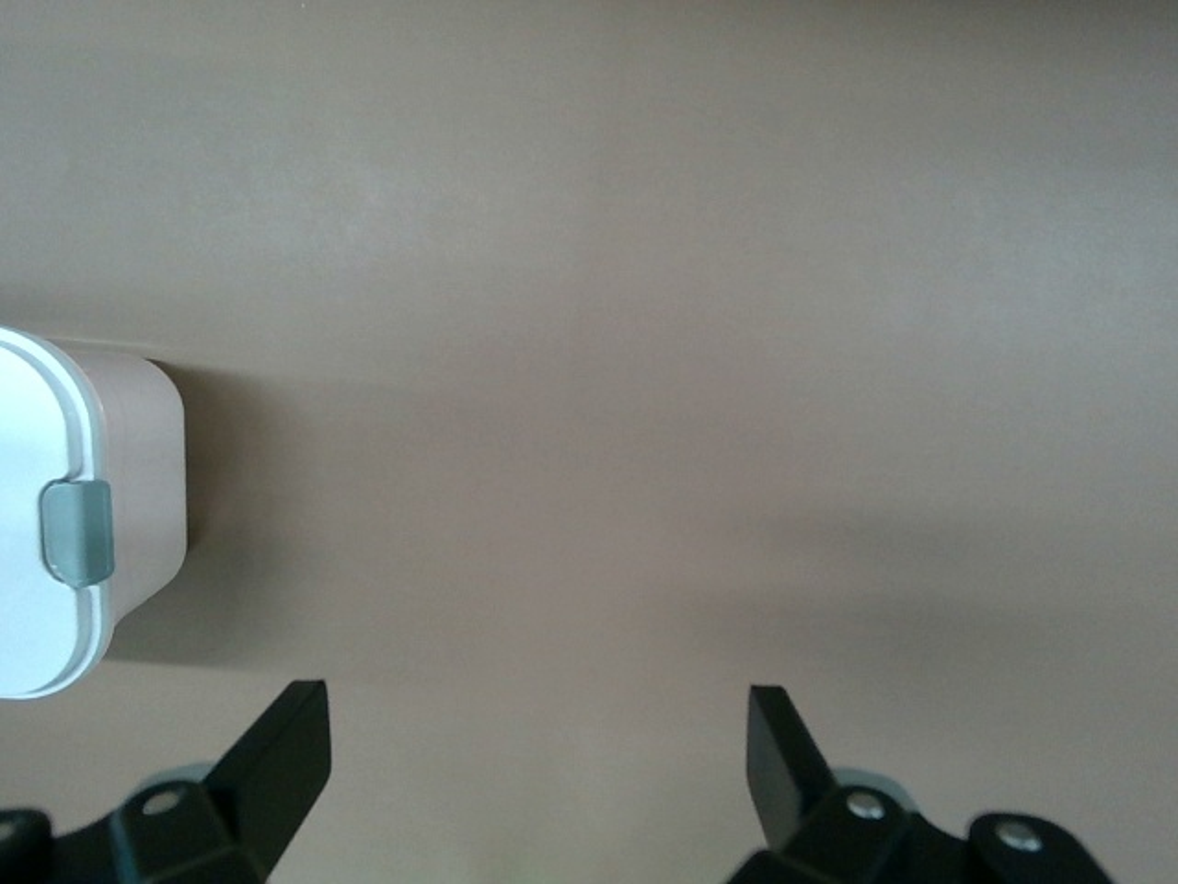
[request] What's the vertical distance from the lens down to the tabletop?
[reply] ~56.4 centimetres.
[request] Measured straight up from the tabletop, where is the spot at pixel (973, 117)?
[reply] ~0.0 centimetres.
